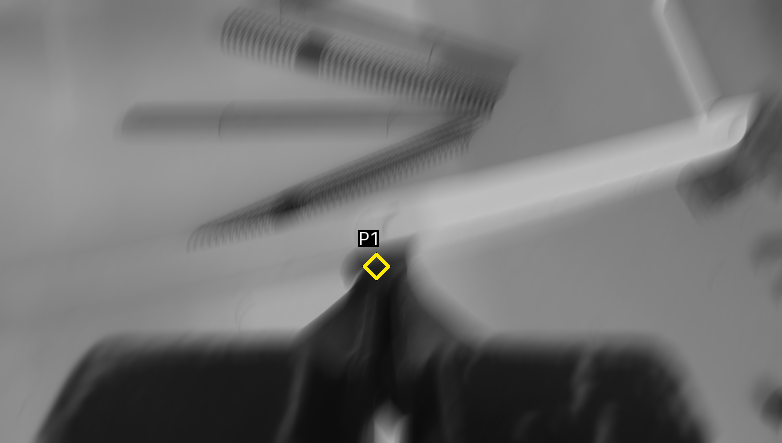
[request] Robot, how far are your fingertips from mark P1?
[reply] approximately 2.2 centimetres
